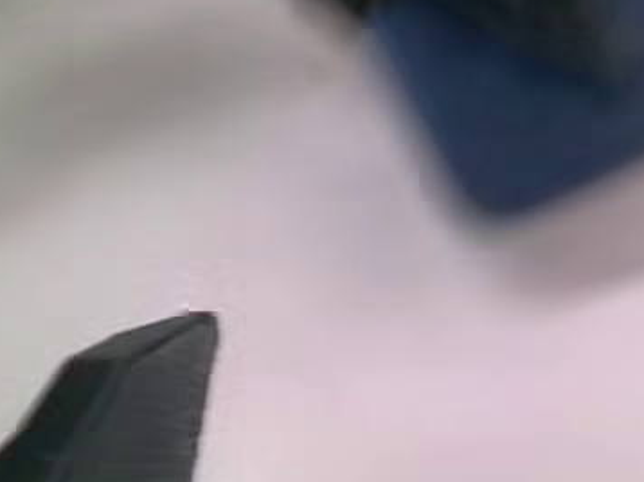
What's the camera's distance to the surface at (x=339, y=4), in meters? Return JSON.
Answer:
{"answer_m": 0.190}
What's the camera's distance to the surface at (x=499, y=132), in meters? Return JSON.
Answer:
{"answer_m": 0.174}
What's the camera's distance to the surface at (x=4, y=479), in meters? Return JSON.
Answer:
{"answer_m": 0.064}
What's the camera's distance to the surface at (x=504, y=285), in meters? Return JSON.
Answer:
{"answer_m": 0.195}
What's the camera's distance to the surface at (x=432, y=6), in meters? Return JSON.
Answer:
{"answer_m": 0.188}
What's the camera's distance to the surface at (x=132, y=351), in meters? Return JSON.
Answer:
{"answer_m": 0.080}
